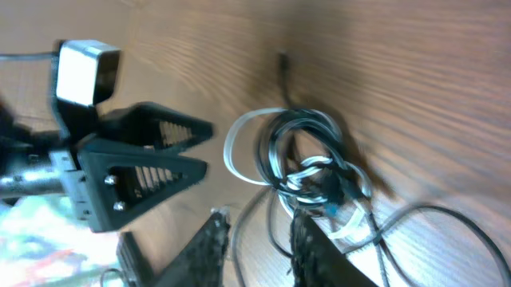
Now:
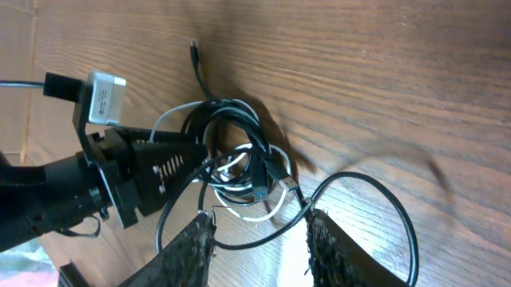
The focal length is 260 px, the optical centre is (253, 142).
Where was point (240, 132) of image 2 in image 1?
[318, 145]
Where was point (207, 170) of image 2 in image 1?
[277, 176]
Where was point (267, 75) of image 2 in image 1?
[357, 91]
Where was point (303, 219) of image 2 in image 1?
[372, 245]
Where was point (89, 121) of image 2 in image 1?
moved
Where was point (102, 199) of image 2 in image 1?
moved
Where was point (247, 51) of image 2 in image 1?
[338, 64]
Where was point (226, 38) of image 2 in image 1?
[318, 49]
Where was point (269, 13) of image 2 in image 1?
[370, 29]
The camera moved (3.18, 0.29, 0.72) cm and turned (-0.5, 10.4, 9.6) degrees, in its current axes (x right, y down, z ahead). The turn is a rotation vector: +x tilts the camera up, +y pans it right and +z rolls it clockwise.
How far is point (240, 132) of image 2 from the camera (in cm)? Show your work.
Match in image 1: (318, 145)
Lens distortion: small
With the camera's turn undone = (318, 145) rotated by (0.5, -10.4, -9.6) degrees = (269, 136)
Disparity in x = 269 - 240 = 29 px
Pixels from centre = 269 - 253 = 16 px
Depth = (focal length * move right - pixels from centre * move ahead) / disparity = (260 * 3.18 - 16 * 0.72) / 29 = (826.8 - 11.52) / 29 = 815.28 / 29 = 28.1 cm
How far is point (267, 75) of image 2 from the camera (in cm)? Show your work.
Match in image 1: (357, 91)
Lens distortion: small
With the camera's turn undone = (357, 91) rotated by (0.5, -10.4, -9.6) degrees = (296, 79)
Disparity in x = 296 - 267 = 29 px
Pixels from centre = 296 - 253 = 43 px
Depth = (focal length * move right - pixels from centre * move ahead) / disparity = (260 * 3.18 - 43 * 0.72) / 29 = (826.8 - 30.96) / 29 = 795.84 / 29 = 27.4 cm
